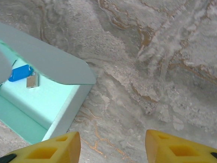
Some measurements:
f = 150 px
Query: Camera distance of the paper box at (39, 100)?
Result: 8.6 in
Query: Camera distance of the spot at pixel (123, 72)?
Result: 7.9 in
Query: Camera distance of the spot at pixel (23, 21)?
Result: 10.9 in
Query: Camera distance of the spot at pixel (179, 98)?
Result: 6.8 in
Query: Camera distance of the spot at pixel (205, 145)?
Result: 6.1 in
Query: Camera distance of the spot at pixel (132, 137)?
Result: 6.9 in
